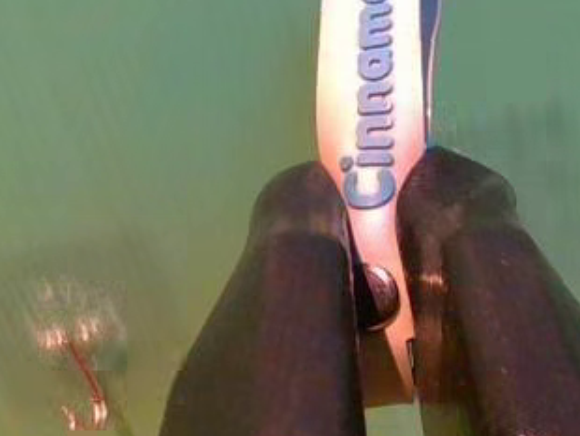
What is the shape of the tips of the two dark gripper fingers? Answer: Rounded
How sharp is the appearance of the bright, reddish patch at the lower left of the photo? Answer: Blurred and indistinct
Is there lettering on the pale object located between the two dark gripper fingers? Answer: Yes, there is.
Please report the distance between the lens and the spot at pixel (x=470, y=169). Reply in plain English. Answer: Looks like 92 millimeters.
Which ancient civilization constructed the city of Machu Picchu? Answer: Machu Picchu was constructed by the Inca civilization.
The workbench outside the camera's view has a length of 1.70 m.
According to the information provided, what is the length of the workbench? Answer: The workbench is 1.70 m long.
